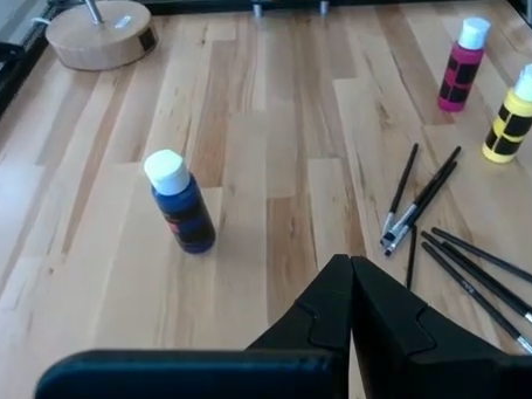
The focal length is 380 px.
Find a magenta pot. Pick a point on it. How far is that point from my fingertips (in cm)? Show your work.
Where the fingertips would meet: pixel (350, 280), depth ~ 11.0 cm
Magenta pot: pixel (462, 64), depth ~ 40.2 cm
Forward = object depth - fingertip depth = 40.2 - 11.0 = 29.2 cm
Right of the fingertips ~ 14.7 cm
Down from the fingertips ~ -17.8 cm
Straight-line distance = sqrt(forward**2 + right**2 + down**2) = sqrt(29.2**2 + 14.7**2 + (-17.8)**2) = 37.2 cm
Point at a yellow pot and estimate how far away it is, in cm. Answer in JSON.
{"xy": [517, 114], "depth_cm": 34.9}
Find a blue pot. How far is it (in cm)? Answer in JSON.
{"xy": [181, 201], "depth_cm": 28.1}
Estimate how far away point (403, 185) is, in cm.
37.6
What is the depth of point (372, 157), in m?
0.406
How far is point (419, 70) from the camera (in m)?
0.502
